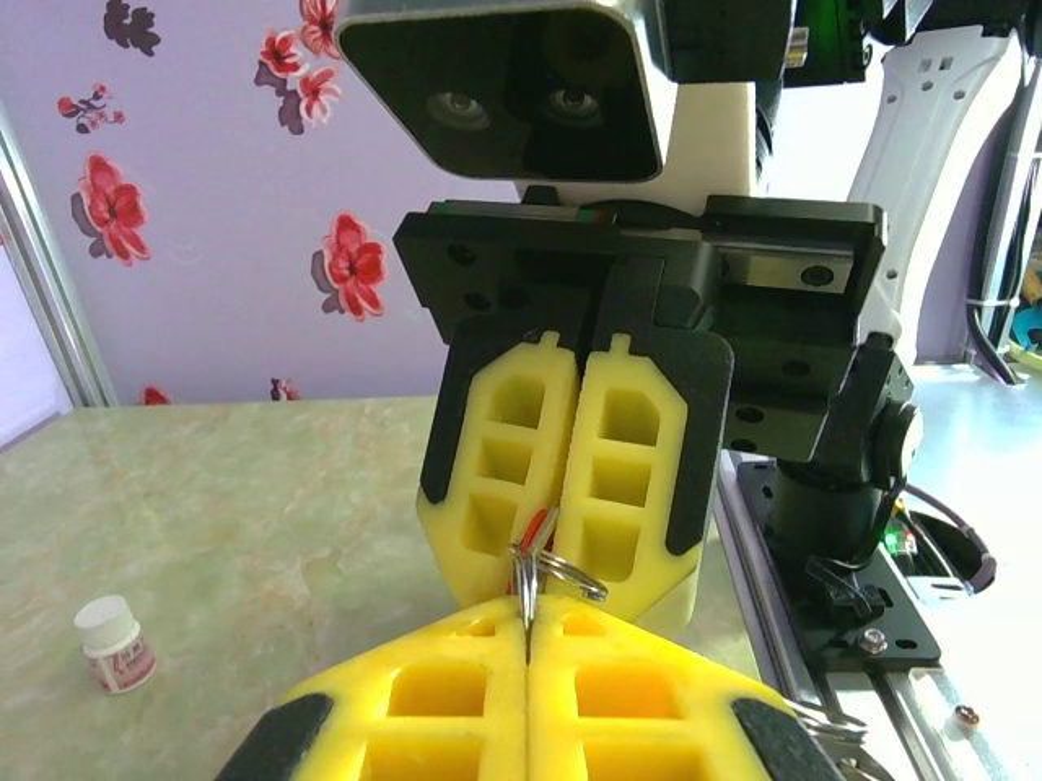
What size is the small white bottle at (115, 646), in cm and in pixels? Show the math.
Real size ~ 5.7 cm
Endpoints: (93, 601), (136, 687)
Size in pixels = sqrt((136 - 93)**2 + (687 - 601)**2) = 96 px
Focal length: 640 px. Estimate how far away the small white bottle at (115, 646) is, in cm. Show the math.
Depth = focal length * real size / size in pixels = 640 * 5.7 / 96 = 38.0 cm
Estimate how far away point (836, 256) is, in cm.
12.3
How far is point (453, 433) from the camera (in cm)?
12.3
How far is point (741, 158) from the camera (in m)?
0.12
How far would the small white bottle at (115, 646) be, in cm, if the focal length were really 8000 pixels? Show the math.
Depth = focal length * real size / size in pixels = 8000 * 5.7 / 96 = 475.0 cm
